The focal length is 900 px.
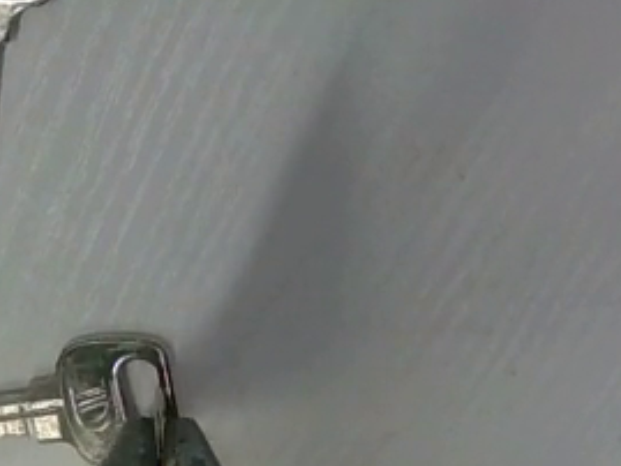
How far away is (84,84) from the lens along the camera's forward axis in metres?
0.132

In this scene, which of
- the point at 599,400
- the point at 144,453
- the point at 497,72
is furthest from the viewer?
the point at 599,400

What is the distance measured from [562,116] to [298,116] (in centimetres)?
3.9

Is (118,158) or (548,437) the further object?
(548,437)

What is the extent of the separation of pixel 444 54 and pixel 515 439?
0.226 ft

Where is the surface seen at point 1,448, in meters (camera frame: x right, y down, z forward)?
(-0.055, 0.038, 0.152)

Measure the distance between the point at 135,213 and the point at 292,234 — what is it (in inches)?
0.98

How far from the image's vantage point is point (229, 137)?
138 mm

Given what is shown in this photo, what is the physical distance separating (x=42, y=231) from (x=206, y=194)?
1.05 inches

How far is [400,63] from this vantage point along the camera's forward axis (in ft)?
0.451

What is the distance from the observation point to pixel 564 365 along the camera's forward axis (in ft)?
0.520

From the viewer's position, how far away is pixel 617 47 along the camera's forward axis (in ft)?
0.461

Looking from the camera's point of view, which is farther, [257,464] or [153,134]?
[257,464]

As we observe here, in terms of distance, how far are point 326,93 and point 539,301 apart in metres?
0.050

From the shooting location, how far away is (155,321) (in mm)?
147

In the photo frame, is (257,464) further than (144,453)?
Yes

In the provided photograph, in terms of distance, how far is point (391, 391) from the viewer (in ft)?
0.513

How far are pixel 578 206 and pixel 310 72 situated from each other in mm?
47

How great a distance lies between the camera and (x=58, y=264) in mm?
141

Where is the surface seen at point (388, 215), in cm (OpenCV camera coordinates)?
(1.2, -0.2, 14.5)

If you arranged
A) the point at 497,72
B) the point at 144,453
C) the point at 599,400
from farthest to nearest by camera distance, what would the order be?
the point at 599,400 > the point at 497,72 > the point at 144,453

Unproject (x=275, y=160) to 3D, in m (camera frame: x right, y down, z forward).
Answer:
(-0.006, -0.011, 0.140)

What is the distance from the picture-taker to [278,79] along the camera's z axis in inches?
5.35
